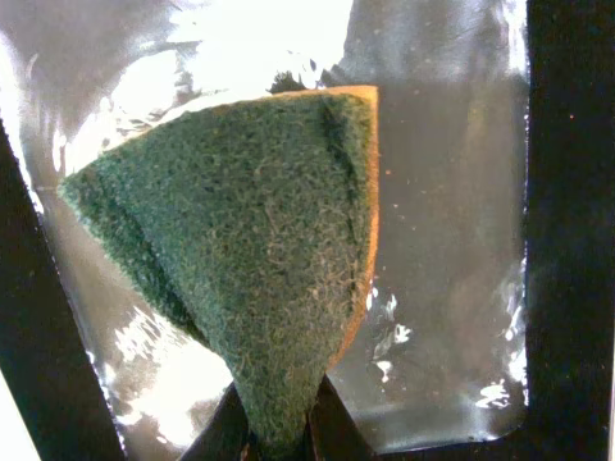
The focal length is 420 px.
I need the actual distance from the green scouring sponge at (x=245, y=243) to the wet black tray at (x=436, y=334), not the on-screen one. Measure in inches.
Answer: ~4.7 in.
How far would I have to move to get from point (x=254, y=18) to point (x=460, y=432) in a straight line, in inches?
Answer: ~7.2 in.
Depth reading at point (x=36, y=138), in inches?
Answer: ~5.5 in.
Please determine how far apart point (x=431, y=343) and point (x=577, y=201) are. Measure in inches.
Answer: ~2.9 in.
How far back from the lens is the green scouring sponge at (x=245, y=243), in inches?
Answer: ~3.0 in.
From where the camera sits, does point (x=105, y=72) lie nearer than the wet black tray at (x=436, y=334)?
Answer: Yep.
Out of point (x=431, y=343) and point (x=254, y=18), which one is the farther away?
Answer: Point (x=431, y=343).
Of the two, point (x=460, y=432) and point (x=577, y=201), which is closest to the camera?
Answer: Point (x=577, y=201).
